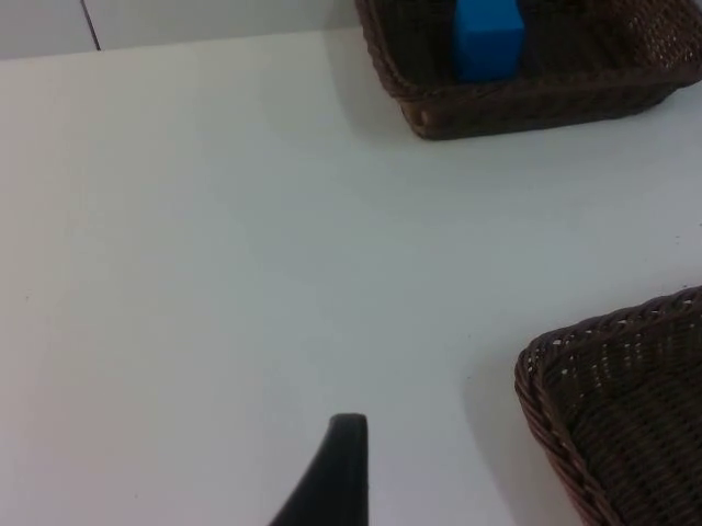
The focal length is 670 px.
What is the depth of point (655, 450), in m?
0.421
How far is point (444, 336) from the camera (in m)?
0.477
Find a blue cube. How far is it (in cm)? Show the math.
Location: (488, 26)
Endpoints: (453, 41), (522, 41)
Size in pixels = 522 - 453 = 69 px
Physical size ≈ 5.8 cm
Depth = focal length * physical size / size in pixels = 670 * 5.8 / 69 = 56.3 cm
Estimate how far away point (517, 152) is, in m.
0.581
